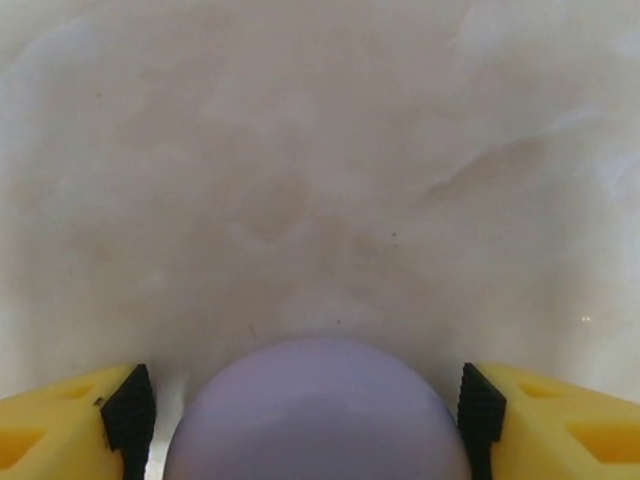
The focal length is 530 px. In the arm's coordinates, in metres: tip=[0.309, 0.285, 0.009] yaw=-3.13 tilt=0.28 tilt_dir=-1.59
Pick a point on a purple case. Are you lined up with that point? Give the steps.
Purple case: pixel (317, 448)
Where the gripper would land: (307, 390)
Gap right in the picture: about 0.001 m
Gap up in the picture: about 0.001 m
Picture right, in the arm's axes = (cos(yaw), sin(yaw)) = (cos(-3.13), sin(-3.13)) = (-1.000, -0.012)
Picture up, in the arm's axes = (-sin(yaw), cos(yaw)) = (0.012, -1.000)
Move = gap right * picture right + gap up * picture up = 0.001 * (-1.000, -0.012) + 0.001 * (0.012, -1.000) = (-0.001, -0.001) m
New position = tip + move = (0.309, 0.285) + (-0.001, -0.001) = (0.308, 0.284) m
Distance to move = sqrt((-0.001)^2 + (-0.001)^2) = 0.001 m
Lined up (within 0.02 m)? 0.001 < 0.02, so yes
